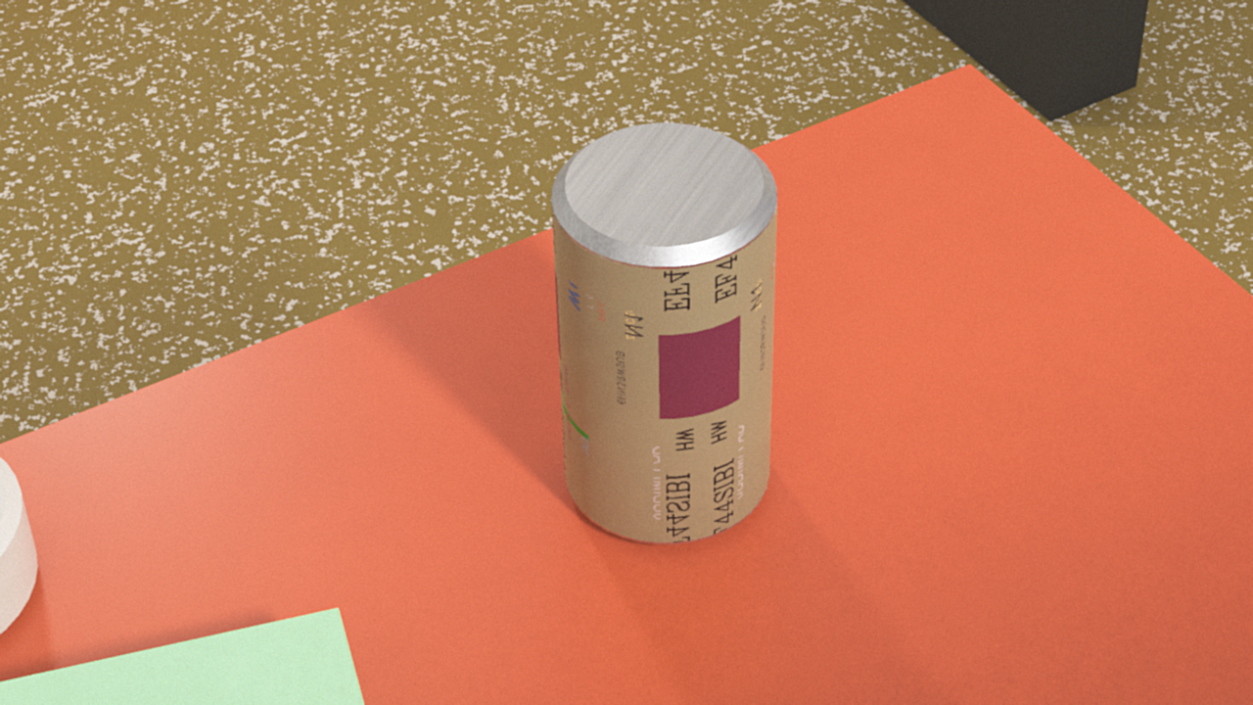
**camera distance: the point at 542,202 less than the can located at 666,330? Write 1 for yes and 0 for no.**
0

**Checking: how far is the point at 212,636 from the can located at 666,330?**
About 6 inches

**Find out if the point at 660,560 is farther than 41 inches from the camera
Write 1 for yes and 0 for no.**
0

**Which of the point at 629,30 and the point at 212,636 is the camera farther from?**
The point at 629,30

